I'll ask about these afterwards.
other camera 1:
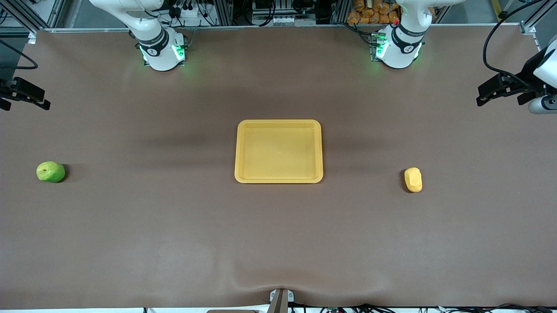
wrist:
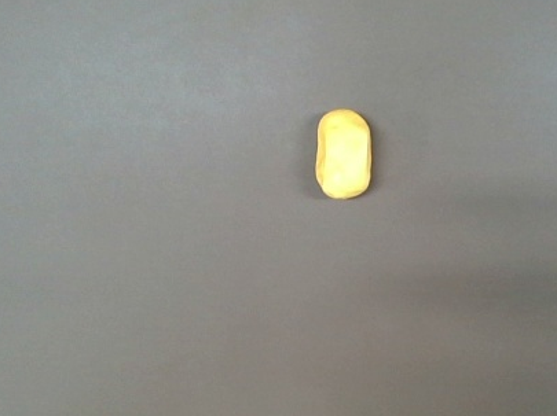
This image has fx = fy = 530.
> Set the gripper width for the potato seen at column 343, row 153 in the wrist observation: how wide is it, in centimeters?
Somewhere near 5.6cm.
